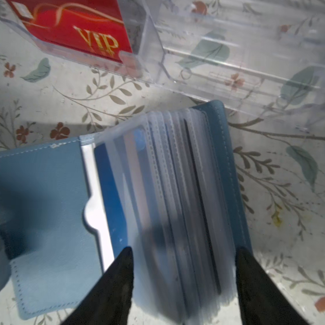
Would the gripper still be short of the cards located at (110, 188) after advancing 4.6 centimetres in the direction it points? no
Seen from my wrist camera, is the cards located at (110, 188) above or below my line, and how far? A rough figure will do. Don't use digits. up: two centimetres
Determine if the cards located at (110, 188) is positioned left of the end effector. yes
